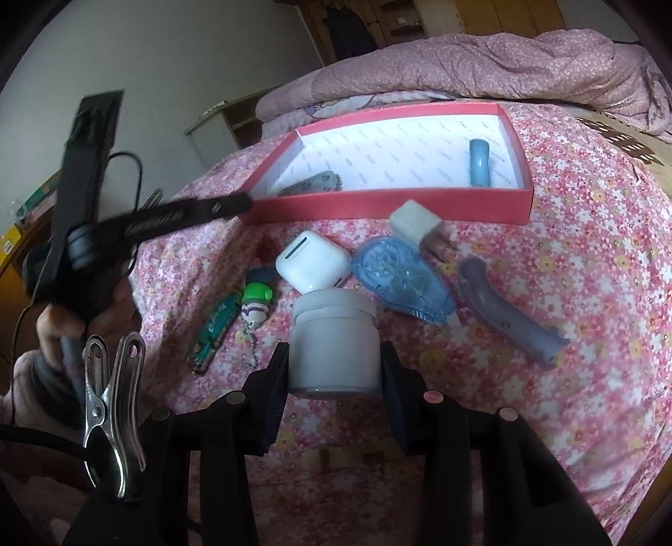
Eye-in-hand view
Prompt: Say which is nearer to the lens: the surface at column 392, row 450 or the surface at column 339, row 279. Reply in plain English.
Response: The surface at column 392, row 450, I think.

Prompt: Work out how far the surface at column 184, row 206 is from the camera's viewpoint. Roughly is fine. Reply in plain English.
Response: 120 mm, roughly.

Prompt: Check: the surface at column 258, row 300 nearer than 300 mm to camera?
Response: Yes

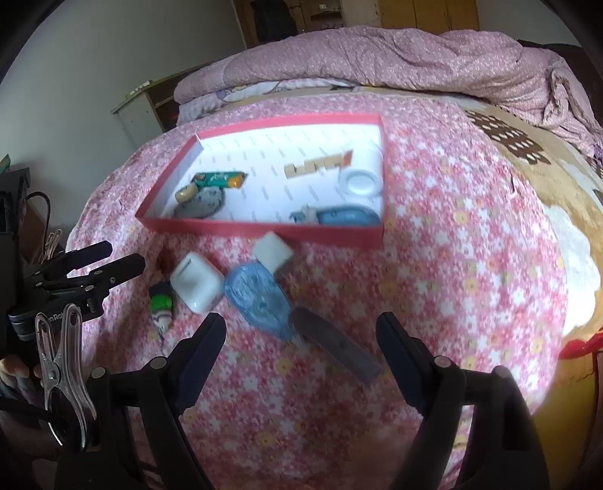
Prompt: Say which is nearer to the lens: the surface at column 265, row 109 or the surface at column 149, row 266. Reply in plain English.
Response: The surface at column 149, row 266, I think.

Prompt: Work out how far the surface at column 489, row 174 is from the camera's viewpoint. Roughly is fine. Reply in plain English.
Response: 194 mm, roughly.

Prompt: Check: the surface at column 237, row 358 nearer than 120 mm to camera?
Response: No

